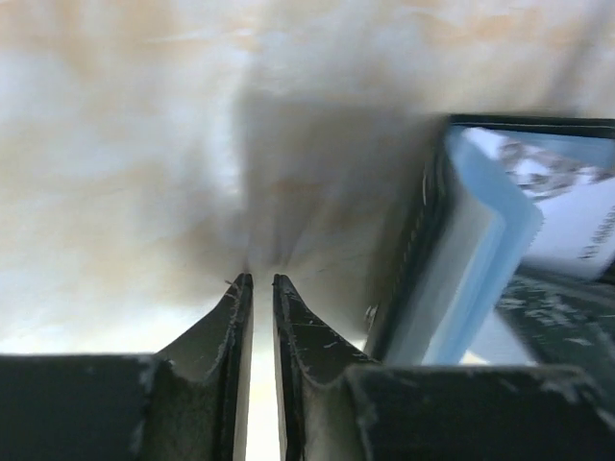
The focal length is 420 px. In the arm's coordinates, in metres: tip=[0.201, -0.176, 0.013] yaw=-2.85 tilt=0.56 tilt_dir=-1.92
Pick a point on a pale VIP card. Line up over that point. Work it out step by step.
Pale VIP card: at (596, 206)
Spot straight below the gripper: (260, 280)
Gap right in the picture: about 0.082 m
Gap up in the picture: about 0.038 m
Picture right, in the arm's axes = (cos(yaw), sin(yaw)) = (cos(-2.85), sin(-2.85)) = (-0.958, -0.287)
Picture up, in the arm's axes = (-sin(yaw), cos(yaw)) = (0.287, -0.958)
Move = gap right * picture right + gap up * picture up = 0.082 * (-0.958, -0.287) + 0.038 * (0.287, -0.958) = (-0.068, -0.060) m
Goal = tip + move = (0.201, -0.176) + (-0.068, -0.060) = (0.133, -0.236) m
Distance to move = sqrt((-0.068)^2 + (-0.060)^2) = 0.091 m
Lined up before the move (within 0.02 m)? 0.091 >= 0.02, so no
